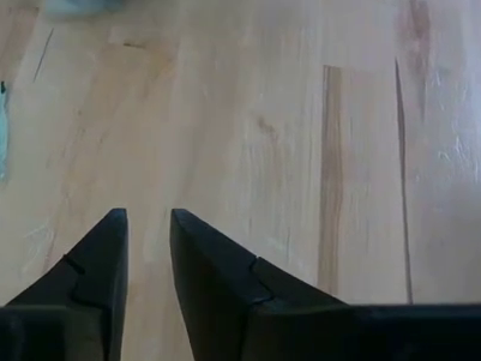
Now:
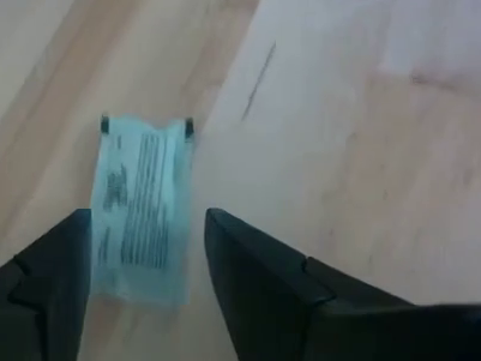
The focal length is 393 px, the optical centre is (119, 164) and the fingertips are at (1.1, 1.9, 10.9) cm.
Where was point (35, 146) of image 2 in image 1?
out of view
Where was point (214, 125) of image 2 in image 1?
[18, 84]
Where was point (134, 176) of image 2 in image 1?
out of view
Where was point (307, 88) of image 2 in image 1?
[70, 56]
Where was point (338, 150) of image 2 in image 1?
[85, 88]
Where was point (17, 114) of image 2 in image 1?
out of view
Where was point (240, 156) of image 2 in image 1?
[34, 99]
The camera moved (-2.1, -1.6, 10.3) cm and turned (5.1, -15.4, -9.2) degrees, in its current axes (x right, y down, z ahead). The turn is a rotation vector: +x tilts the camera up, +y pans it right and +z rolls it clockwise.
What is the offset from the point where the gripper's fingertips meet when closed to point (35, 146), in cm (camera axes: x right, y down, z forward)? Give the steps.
Same point in image 1: out of view, so can't triangulate
Depth ≈ 13.8 cm
Right of the camera = (x - centre x) × depth / focal length = (35 - 119) × 13.8 / 393 = -2.9 cm
Down from the camera = (y - centre y) × depth / focal length = (146 - 164) × 13.8 / 393 = -0.6 cm
Offset = (right, down, depth) - fingertips = (-2.9, -0.6, 13.8) - (1.1, 1.9, 10.9) = (-4.0, -2.5, 2.9) cm
Between the fingers? no
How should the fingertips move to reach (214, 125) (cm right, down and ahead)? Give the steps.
Same point in image 1: (18, 84)
Lens distortion: small
Corrected for the turn = (18, 84) rotated by (-5.1, 15.4, 9.2) degrees = (137, 115)
Parallax in x = 137 - 214 = -77 px
Pixels from centre = 137 - 119 = 18 px
Depth = (focal length × move right - pixels from centre × move ahead) / parallax = (393 × (-2.1) - 18 × 10.3) / (-77) = (-825.3 - 185.4) / (-77) = -1010.7 / (-77) = 13.1 cm
Right of the camera = (x - centre x) × depth / focal length = (214 - 119) × 13.1 / 393 = 3.2 cm
Down from the camera = (y - centre y) × depth / focal length = (125 - 164) × 13.1 / 393 = -1.3 cm
Offset = (right, down, depth) - fingertips = (3.2, -1.3, 13.1) - (1.1, 1.9, 10.9) = (2.1, -3.2, 2.2) cm
Between the fingers? no
